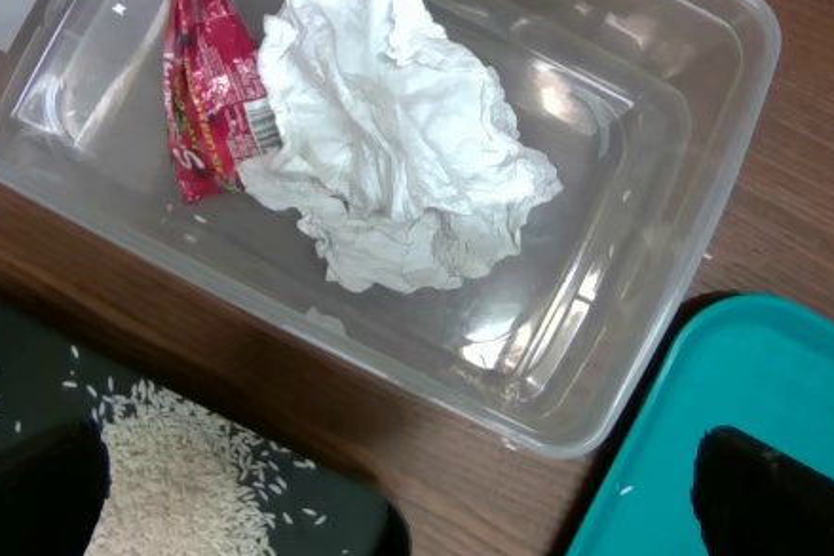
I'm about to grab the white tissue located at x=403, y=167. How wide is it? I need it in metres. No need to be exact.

0.12 m

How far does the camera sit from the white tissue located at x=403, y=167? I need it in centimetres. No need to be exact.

29 cm

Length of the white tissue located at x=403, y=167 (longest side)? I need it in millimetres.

164 mm

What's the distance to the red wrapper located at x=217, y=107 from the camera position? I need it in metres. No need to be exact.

0.30 m

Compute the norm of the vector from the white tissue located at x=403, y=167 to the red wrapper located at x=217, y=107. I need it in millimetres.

95 mm

